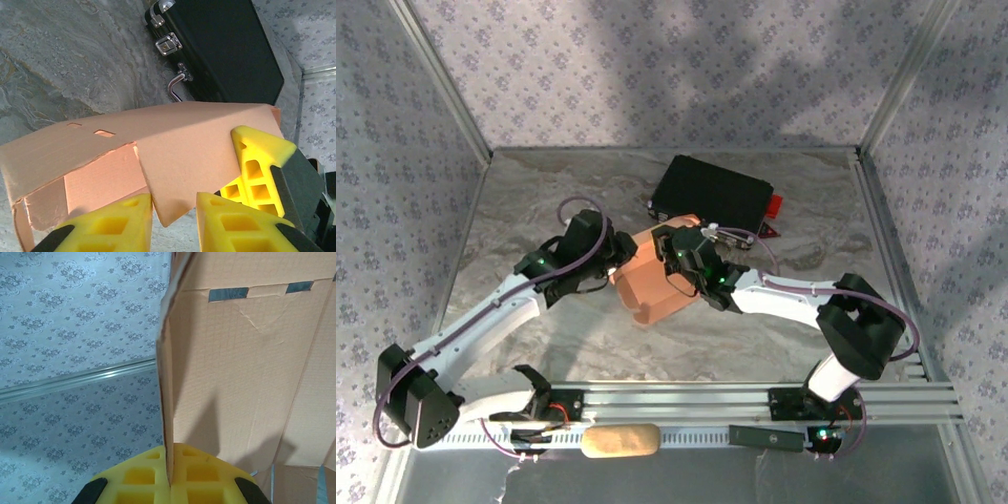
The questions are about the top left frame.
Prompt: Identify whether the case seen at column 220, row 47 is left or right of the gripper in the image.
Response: right

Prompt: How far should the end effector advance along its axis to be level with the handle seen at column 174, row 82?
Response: approximately 250 mm

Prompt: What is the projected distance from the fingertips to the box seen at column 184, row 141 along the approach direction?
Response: approximately 25 mm

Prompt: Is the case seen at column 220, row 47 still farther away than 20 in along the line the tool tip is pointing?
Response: no

